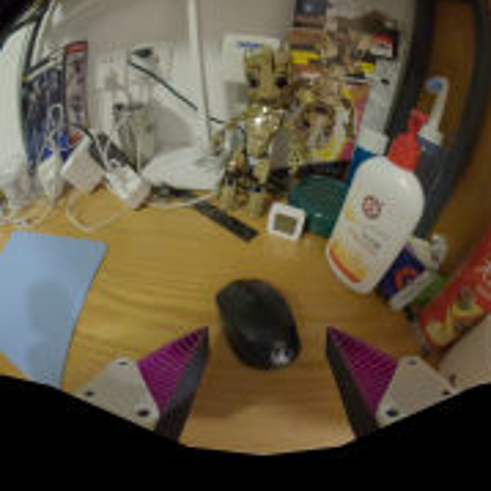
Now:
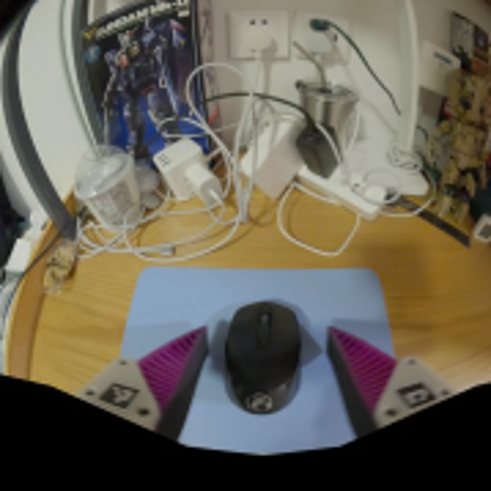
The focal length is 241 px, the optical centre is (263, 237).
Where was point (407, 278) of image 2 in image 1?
[130, 255]
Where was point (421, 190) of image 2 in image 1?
[209, 184]
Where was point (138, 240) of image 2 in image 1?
[20, 215]
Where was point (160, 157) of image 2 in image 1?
[41, 164]
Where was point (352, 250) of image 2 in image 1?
[104, 229]
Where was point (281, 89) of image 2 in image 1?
hidden
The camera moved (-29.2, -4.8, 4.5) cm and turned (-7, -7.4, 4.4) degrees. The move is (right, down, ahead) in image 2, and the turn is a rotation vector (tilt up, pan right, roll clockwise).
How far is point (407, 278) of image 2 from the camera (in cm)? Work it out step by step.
Match in image 1: (130, 255)
Lens distortion: too large to triangulate
Depth by eye ≈ 23.7 cm
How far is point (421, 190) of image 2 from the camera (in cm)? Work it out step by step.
Match in image 1: (209, 184)
Lens distortion: too large to triangulate
Depth by eye ≈ 31.0 cm
